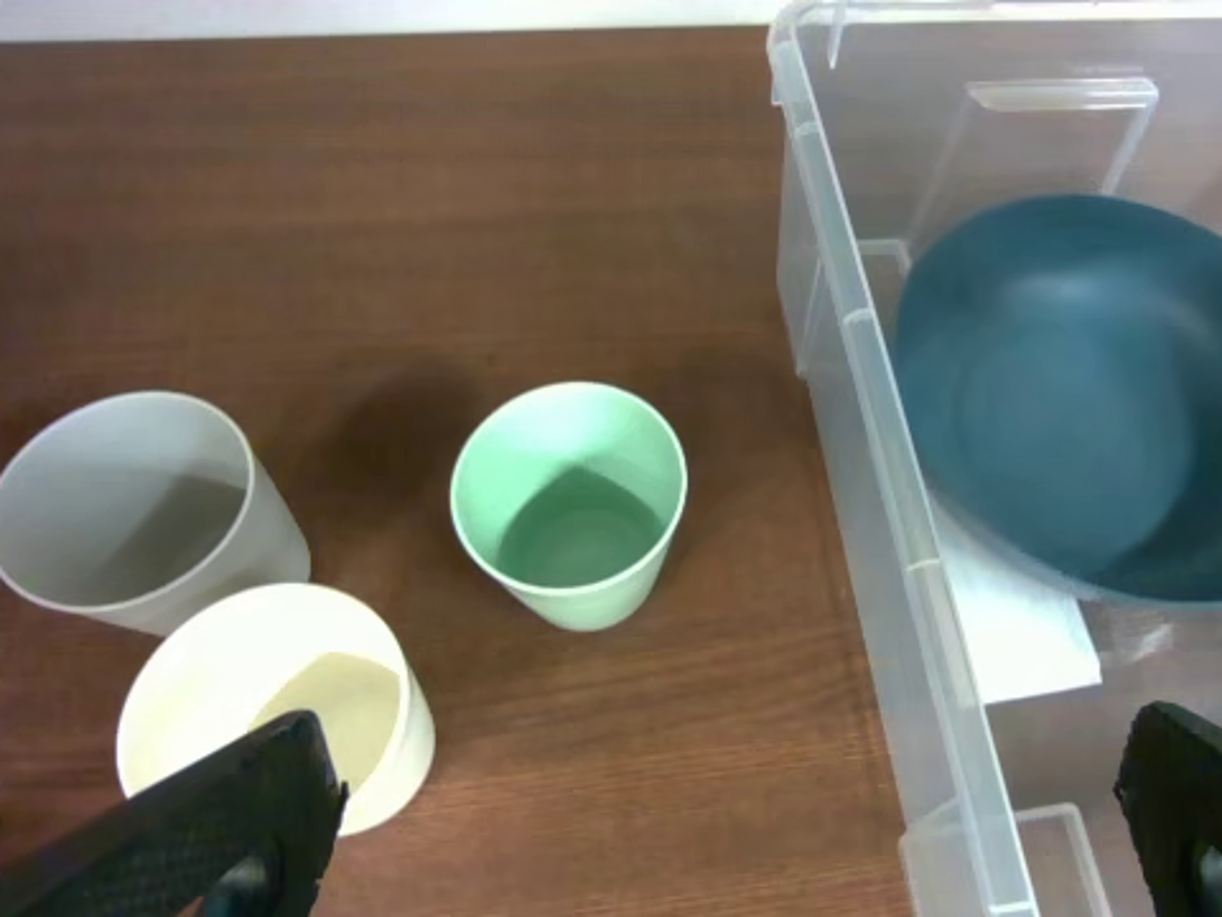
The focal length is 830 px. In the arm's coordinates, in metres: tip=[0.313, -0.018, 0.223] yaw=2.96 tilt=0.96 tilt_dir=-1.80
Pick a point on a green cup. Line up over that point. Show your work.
Green cup: at (568, 472)
Where the gripper would land: (688, 858)
Gap right in the picture ≈ -0.054 m
Gap up in the picture ≈ 0.139 m
Picture right, in the arm's axes = (cos(yaw), sin(yaw)) = (cos(2.96), sin(2.96)) = (-0.984, 0.181)
Picture up, in the arm's axes = (-sin(yaw), cos(yaw)) = (-0.181, -0.984)
Move = gap right * picture right + gap up * picture up = -0.054 * (-0.984, 0.181) + 0.139 * (-0.181, -0.984) = (0.028, -0.147) m
New position = tip + move = (0.313, -0.018) + (0.028, -0.147) = (0.341, -0.165) m
Length of the move = sqrt(0.028^2 + (-0.147)^2) = 0.150 m
Lined up before moving (within 0.02 m)? 0.150 >= 0.02, so no
